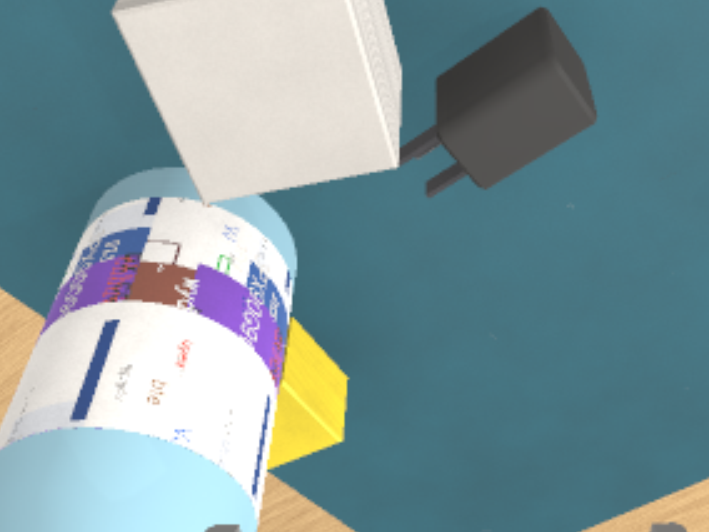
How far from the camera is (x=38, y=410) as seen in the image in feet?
0.696

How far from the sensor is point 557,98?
223 mm

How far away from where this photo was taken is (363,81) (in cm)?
20.6

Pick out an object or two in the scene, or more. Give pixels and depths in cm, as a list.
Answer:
- plug [508,103]: 22.5 cm
- bottle [116,468]: 19.6 cm
- block [268,46]: 20.2 cm

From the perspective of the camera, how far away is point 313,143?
216 millimetres

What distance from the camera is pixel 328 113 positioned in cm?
21.1

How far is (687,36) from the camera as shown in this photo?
0.244 m
